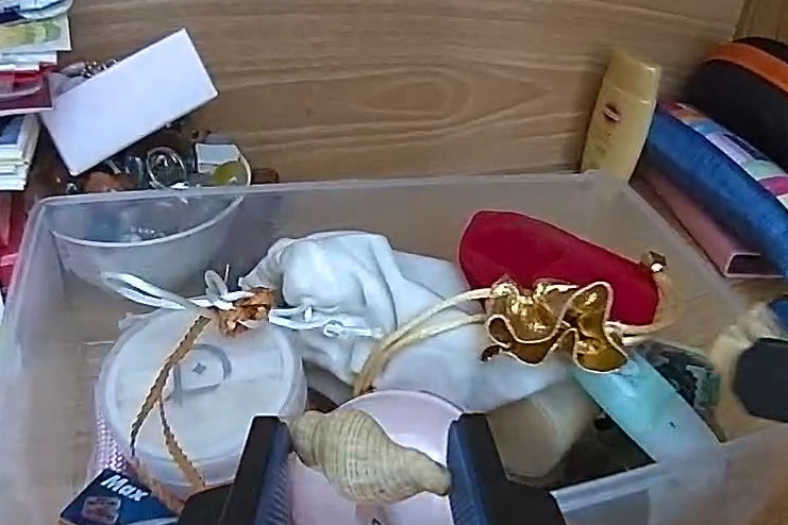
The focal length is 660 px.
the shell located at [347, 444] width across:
0.014 meters
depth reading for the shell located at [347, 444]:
0.120 meters
